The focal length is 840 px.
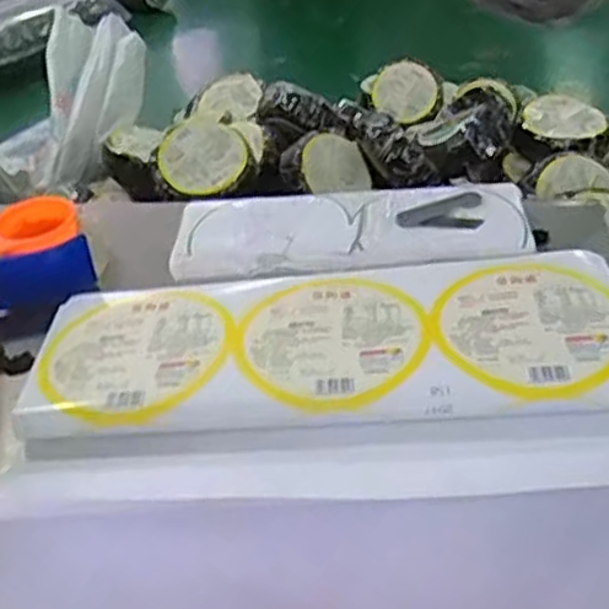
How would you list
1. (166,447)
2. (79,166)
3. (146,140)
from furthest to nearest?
(79,166) > (146,140) > (166,447)

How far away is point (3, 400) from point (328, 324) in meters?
0.273

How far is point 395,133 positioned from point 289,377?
0.912 metres

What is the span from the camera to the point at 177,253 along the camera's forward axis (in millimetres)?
797

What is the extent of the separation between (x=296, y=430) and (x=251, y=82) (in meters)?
1.343

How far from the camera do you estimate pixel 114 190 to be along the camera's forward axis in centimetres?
160.4

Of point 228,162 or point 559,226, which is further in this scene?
point 228,162

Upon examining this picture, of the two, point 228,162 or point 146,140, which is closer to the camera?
point 228,162

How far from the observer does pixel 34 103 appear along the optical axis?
9.050 ft

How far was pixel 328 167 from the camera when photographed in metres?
1.455

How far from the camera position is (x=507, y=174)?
1529 mm

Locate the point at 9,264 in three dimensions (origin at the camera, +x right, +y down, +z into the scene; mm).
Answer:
(-269, -37, 773)

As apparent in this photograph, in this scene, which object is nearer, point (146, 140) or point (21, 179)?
point (146, 140)

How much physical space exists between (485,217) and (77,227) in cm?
39.8

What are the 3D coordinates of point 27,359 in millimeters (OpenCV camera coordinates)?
(-239, 46, 740)

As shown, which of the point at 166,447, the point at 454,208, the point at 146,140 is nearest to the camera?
the point at 166,447

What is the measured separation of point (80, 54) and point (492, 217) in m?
1.673

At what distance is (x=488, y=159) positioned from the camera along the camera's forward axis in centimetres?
150.6

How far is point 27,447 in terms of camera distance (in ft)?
2.141

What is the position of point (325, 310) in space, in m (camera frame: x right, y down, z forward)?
(0.018, 0.004, 0.706)

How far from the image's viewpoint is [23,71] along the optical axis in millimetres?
2695

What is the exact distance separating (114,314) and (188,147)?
2.544ft

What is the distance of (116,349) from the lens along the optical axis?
0.696m
